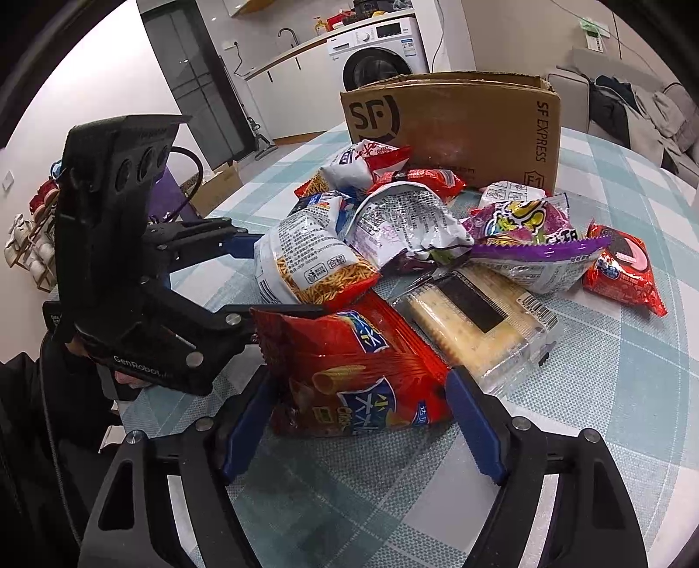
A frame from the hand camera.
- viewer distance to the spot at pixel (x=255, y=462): 4.6 inches
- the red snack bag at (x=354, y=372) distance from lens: 4.0 inches
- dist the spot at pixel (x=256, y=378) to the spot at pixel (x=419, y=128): 8.8 inches
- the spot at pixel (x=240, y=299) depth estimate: 8.1 inches
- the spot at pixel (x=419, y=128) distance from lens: 7.6 inches
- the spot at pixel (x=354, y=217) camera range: 6.1 inches
